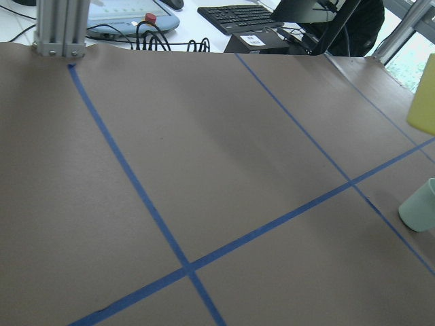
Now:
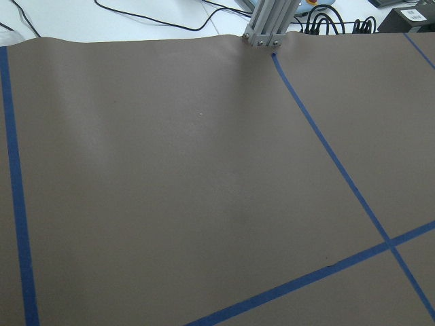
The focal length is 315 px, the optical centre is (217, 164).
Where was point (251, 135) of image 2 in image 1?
[14, 155]
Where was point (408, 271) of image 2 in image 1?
[203, 298]
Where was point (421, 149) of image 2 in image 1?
[237, 161]
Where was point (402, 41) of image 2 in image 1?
[231, 60]
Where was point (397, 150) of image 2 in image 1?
[210, 163]
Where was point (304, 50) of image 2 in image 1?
[114, 63]
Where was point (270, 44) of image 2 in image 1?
[69, 55]
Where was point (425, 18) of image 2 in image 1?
[263, 44]
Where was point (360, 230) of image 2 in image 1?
[147, 258]
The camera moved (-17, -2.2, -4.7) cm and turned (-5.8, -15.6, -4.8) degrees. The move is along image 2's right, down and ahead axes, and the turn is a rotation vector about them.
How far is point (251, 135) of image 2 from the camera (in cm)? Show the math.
Same point in image 1: (14, 155)
Lens distortion: small
With the camera's turn undone = (14, 155) rotated by (5.8, 15.6, 4.8) degrees = (121, 114)
Disparity in x = 121 − 251 = -130 px
Pixels from centre = 121 − 217 = -96 px
Depth = (focal length × move right − pixels from centre × move ahead) ÷ disparity = (315 × (-17) − (-96) × (-4.7)) ÷ (-130) = (-5355 − 451.2) ÷ (-130) = -5806.2 ÷ (-130) = 44.7 cm
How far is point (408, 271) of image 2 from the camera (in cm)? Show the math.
Same point in image 1: (203, 298)
Lens distortion: small
With the camera's turn undone = (203, 298) rotated by (5.8, 15.6, 4.8) degrees = (279, 266)
Disparity in x = 279 − 408 = -129 px
Pixels from centre = 279 − 217 = 62 px
Depth = (focal length × move right − pixels from centre × move ahead) ÷ disparity = (315 × (-17) − 62 × (-4.7)) ÷ (-129) = (-5355 − (-291.4)) ÷ (-129) = -5063.6 ÷ (-129) = 39.3 cm
